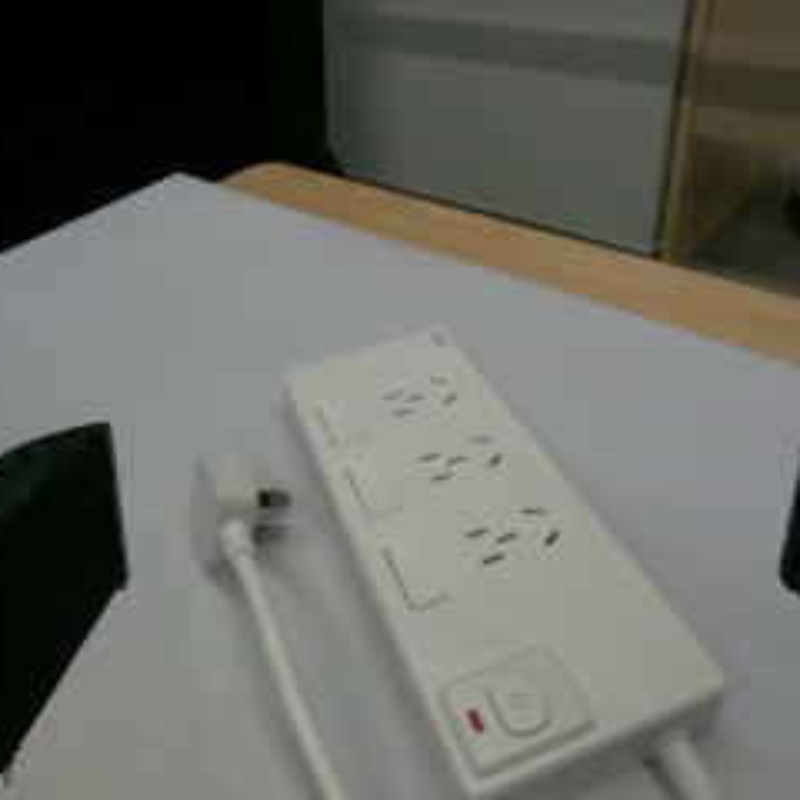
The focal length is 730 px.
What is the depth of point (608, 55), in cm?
134.1
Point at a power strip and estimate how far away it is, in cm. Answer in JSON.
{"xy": [558, 671], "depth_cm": 21.6}
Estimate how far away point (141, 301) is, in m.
0.47
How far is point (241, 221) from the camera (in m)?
0.55
